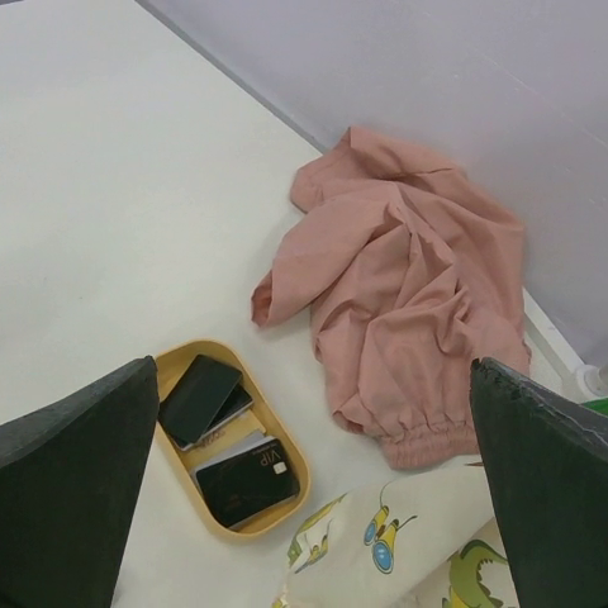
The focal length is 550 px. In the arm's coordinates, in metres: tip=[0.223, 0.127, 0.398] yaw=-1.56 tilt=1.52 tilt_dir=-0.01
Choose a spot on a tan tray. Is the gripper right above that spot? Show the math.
Tan tray: at (172, 361)
Spot straight below the gripper: (182, 589)
Gap right in the picture ~ -0.038 m
Gap up in the picture ~ 0.195 m
Picture right, in the arm's axes = (cos(yaw), sin(yaw)) = (cos(-1.56), sin(-1.56)) = (0.011, -1.000)
Picture up, in the arm's axes = (-sin(yaw), cos(yaw)) = (1.000, 0.011)
Move = gap right * picture right + gap up * picture up = -0.038 * (0.011, -1.000) + 0.195 * (1.000, 0.011) = (0.195, 0.040) m
Goal = tip + move = (0.223, 0.127) + (0.195, 0.040) = (0.418, 0.167) m
Distance to move = sqrt(0.195**2 + 0.040**2) = 0.199 m
Lined up (within 0.02 m)? 0.199 >= 0.02, so no
